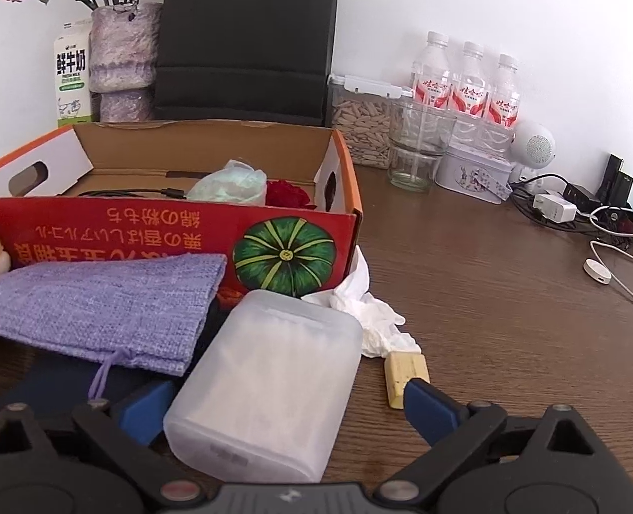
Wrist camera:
<question>Distance of the spot at (x=441, y=328) from the lens in cm?</question>
<answer>The spot at (x=441, y=328) lies at roughly 23.9cm from the camera.</answer>
<question>Please report the distance between the lens and the spot at (x=435, y=265). (in cm)</question>
<answer>The estimated depth of the spot at (x=435, y=265) from the camera is 31.1cm.</answer>
<question>Would you say the spot at (x=538, y=261) sits under 20cm away from the camera?</question>
<answer>No</answer>
<question>quick check: the spot at (x=346, y=125) or the spot at (x=239, y=257) closer to cam?</question>
<answer>Between the spot at (x=346, y=125) and the spot at (x=239, y=257), the one closer to the camera is the spot at (x=239, y=257).</answer>
<question>How far is the spot at (x=171, y=239) beyond the spot at (x=68, y=293) as seen from the camera in cm?</question>
<answer>The additional distance from the camera to the spot at (x=171, y=239), beyond the spot at (x=68, y=293), is 5.3cm.</answer>
